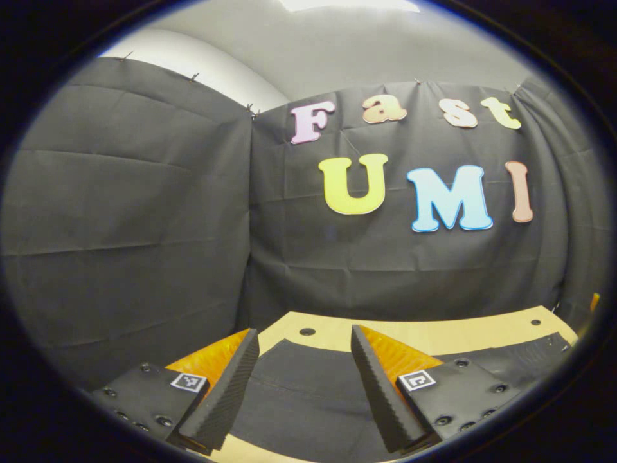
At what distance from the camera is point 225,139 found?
3.773 feet

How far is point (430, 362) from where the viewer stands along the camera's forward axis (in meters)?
0.076

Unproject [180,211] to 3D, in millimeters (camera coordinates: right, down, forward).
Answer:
(-660, -122, 909)

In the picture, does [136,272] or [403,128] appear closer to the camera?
[136,272]

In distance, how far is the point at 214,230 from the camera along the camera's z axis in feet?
3.656

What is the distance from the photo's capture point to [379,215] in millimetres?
902

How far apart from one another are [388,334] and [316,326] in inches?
10.37

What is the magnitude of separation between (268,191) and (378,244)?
29.96 inches

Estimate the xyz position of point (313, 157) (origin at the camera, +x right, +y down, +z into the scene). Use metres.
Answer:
(0.033, -0.476, 1.102)

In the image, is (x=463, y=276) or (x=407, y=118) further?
(x=407, y=118)

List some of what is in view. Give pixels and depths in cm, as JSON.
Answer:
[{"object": "tan wooden table", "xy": [459, 335], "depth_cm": 45.7}]

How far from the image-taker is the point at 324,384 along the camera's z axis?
0.350m

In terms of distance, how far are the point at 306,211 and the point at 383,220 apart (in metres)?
0.414

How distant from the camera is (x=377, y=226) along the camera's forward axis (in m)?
0.903

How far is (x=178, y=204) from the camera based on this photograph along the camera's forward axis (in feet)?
2.946

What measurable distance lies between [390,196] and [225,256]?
1.005m

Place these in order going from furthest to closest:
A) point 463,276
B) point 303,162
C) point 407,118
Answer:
point 303,162 > point 407,118 > point 463,276

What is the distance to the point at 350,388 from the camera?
0.323 m
